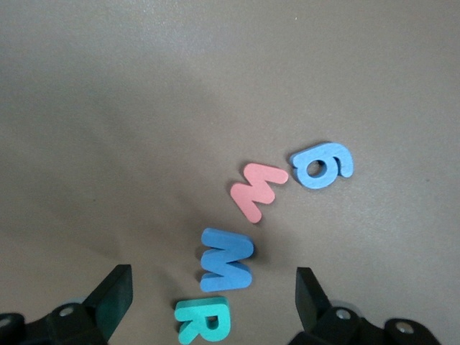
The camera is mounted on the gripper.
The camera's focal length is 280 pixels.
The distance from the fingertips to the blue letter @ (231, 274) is 1.0 centimetres.
